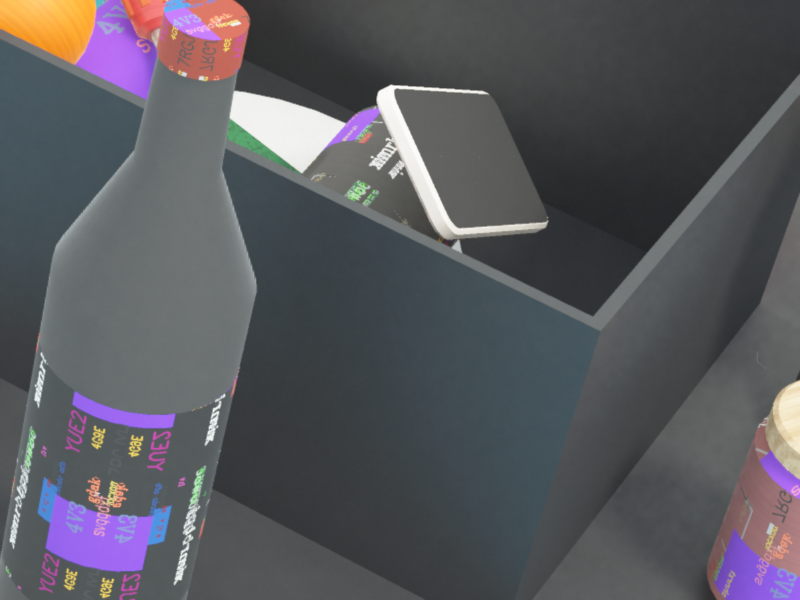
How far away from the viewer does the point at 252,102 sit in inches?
59.18

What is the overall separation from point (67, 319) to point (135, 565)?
0.113 metres

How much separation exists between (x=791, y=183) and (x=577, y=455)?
0.801 feet

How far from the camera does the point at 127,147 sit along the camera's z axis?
123.1cm

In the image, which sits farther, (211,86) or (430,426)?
(430,426)

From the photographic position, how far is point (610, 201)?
149.8cm

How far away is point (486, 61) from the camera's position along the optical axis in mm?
1492

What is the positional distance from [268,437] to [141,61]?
0.599ft

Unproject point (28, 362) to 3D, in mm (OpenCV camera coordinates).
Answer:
(-163, 27, 1318)

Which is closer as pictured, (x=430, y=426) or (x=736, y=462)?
(x=430, y=426)

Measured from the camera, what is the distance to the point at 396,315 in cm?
120.8

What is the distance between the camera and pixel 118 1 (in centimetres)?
135.1

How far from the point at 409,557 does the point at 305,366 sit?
0.095 metres

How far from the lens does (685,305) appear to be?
130.7 centimetres

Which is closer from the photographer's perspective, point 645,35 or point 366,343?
point 366,343

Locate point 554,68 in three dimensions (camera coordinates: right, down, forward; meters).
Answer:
(0.076, -0.114, 1.475)

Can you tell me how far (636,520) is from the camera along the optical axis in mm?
1345

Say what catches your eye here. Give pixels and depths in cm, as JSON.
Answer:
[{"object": "bottle", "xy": [139, 345], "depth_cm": 108.1}]
